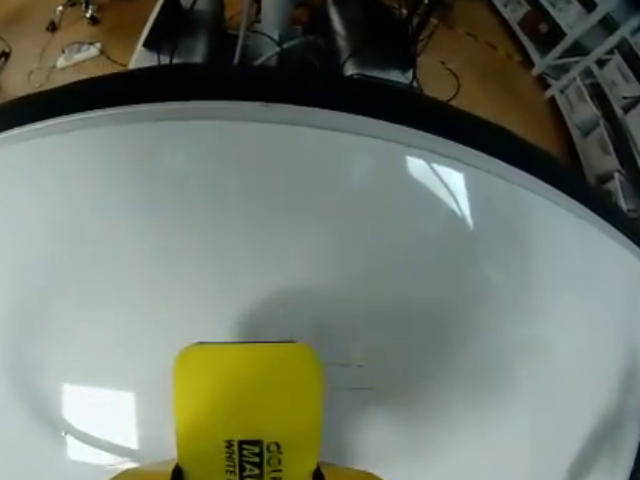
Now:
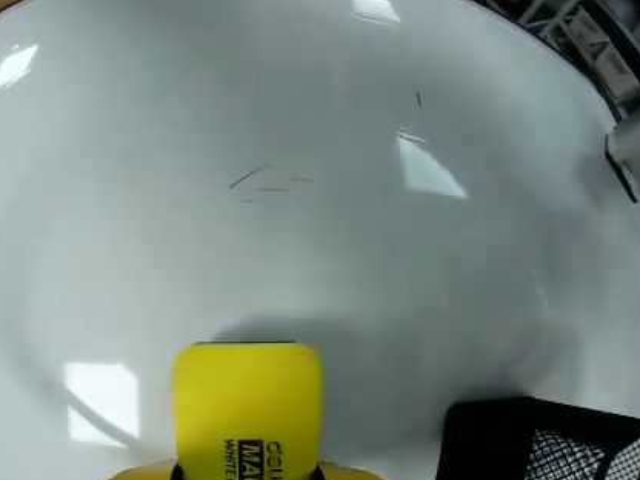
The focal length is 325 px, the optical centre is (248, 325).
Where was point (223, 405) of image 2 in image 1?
moved
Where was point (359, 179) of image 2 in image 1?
out of view
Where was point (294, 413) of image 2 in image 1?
moved
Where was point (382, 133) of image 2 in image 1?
out of view
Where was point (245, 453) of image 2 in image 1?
moved
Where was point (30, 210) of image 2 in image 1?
out of view
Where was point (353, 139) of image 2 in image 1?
out of view
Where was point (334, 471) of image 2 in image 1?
on the gripper
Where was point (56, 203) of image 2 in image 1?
out of view
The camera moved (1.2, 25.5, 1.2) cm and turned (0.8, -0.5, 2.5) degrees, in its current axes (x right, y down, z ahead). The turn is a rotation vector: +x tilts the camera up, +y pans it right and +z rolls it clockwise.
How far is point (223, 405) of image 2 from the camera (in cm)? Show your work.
Match in image 1: it moved, so can't triangulate
Depth by eye ~ 10.2 cm
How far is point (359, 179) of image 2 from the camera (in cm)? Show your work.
Match in image 1: out of view, so can't triangulate
Depth by eye ~ 14.3 cm
